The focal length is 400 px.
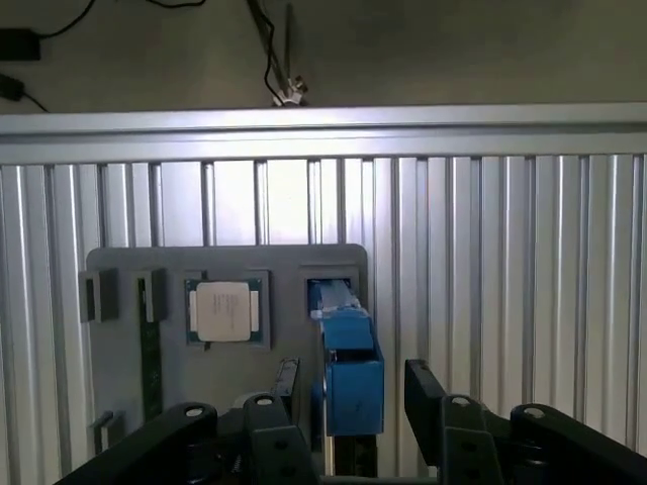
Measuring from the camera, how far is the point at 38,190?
0.965 ft

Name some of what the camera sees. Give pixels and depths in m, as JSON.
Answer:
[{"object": "grey holder tray", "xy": [132, 265], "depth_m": 0.288}, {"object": "disk", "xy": [349, 345], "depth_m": 0.134}]

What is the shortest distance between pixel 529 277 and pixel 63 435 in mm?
376

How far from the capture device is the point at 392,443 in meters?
0.302

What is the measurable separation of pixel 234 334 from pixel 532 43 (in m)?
1.216

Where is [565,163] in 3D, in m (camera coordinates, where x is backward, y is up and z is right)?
(-0.293, 0.062, 0.180)

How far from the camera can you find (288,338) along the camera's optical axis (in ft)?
0.955

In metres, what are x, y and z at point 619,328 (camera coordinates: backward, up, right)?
(-0.297, -0.062, 0.223)

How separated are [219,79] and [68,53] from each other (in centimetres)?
42.9

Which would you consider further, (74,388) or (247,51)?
(247,51)

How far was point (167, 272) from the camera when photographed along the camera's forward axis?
0.941 feet

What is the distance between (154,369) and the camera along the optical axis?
28.3cm

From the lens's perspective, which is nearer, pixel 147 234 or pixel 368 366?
pixel 368 366

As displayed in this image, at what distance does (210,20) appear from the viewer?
108.9 cm

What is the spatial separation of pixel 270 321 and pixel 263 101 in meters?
0.947

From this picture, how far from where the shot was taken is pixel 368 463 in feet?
0.482

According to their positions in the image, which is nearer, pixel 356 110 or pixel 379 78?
pixel 356 110

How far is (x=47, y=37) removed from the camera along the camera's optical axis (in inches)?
42.97
